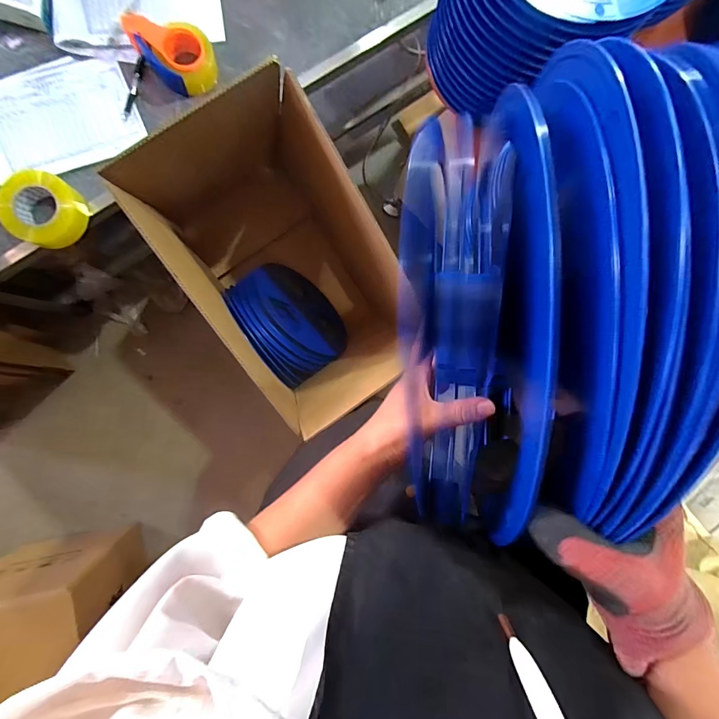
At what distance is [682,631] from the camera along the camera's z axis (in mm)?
205

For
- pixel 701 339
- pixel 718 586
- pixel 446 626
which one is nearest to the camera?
pixel 446 626

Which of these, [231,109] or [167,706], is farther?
[231,109]

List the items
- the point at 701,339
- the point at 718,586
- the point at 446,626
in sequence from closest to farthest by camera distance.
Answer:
the point at 446,626, the point at 701,339, the point at 718,586

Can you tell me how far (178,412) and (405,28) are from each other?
4.293 ft

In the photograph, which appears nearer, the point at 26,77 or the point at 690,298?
the point at 690,298

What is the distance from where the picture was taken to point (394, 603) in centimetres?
21.6

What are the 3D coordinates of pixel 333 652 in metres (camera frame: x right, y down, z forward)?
(-0.013, 0.143, 0.183)

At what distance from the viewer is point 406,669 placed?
0.619 ft

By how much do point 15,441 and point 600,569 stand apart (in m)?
1.590

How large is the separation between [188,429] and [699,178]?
1.485 metres

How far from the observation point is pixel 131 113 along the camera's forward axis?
0.779m

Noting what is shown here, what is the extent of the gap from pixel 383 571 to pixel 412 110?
55.33 inches

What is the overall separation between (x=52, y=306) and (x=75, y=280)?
0.308ft

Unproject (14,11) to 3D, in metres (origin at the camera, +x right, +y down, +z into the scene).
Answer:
(-0.662, -0.668, 0.716)

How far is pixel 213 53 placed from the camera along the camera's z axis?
0.775 m

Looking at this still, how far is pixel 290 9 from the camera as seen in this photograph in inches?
31.84

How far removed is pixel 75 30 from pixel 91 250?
476 mm

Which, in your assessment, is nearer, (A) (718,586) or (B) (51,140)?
(B) (51,140)

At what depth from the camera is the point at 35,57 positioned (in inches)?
29.79

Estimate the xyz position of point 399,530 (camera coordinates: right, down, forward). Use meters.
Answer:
(0.029, 0.122, 0.267)

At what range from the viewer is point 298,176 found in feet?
3.812

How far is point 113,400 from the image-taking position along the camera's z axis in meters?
1.273
